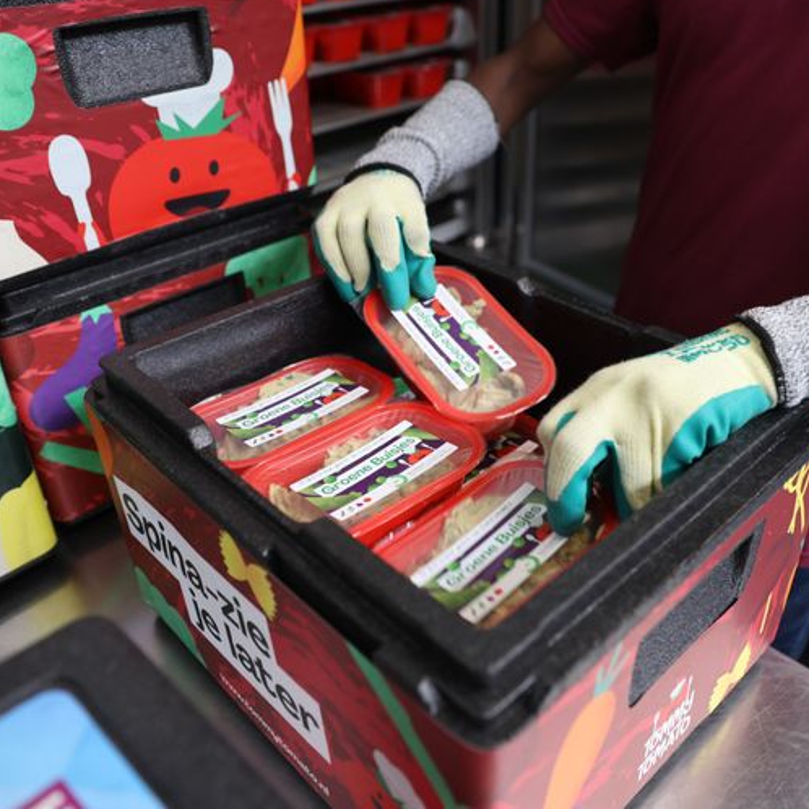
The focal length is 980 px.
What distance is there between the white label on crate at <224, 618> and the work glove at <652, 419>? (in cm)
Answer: Approx. 30.5 cm.
